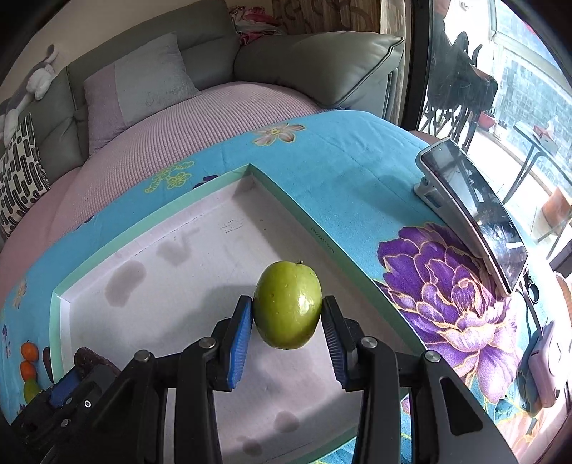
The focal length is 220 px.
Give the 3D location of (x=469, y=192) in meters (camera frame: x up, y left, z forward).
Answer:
(0.050, -0.174, 0.147)

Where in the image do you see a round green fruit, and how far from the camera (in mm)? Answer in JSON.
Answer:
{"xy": [288, 303], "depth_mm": 106}

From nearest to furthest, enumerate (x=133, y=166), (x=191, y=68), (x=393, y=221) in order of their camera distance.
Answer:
(x=393, y=221) < (x=133, y=166) < (x=191, y=68)

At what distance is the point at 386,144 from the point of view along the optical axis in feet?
0.85

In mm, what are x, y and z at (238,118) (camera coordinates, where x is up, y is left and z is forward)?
(241, 88, 359)

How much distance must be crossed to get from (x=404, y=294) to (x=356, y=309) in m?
0.04

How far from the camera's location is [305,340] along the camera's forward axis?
0.360 feet

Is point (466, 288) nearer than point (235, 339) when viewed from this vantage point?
No

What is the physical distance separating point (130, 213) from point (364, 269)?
28.2cm

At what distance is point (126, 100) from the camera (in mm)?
415

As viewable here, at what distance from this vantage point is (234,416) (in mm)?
109

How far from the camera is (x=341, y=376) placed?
69mm

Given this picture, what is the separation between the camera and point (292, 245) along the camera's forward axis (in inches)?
7.15

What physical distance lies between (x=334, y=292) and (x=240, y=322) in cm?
8.4

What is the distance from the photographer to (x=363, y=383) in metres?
0.06

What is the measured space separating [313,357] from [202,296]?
97 millimetres

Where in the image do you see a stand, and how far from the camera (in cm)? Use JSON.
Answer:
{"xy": [472, 214], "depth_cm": 14.1}

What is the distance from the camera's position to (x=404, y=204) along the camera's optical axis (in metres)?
0.20

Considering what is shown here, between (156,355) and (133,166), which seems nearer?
(156,355)
